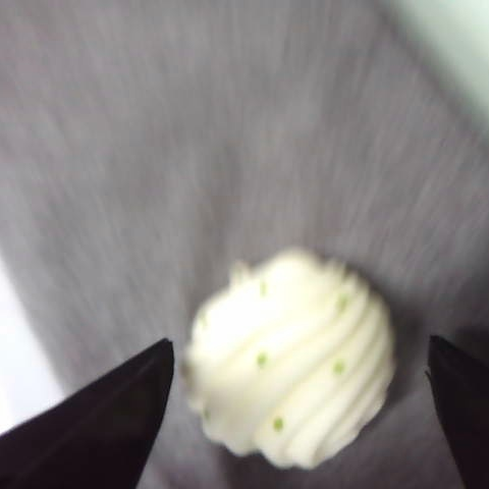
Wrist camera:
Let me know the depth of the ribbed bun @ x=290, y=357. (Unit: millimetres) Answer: Roughly 114 mm
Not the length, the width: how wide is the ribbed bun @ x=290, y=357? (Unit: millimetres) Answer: Roughly 53 mm
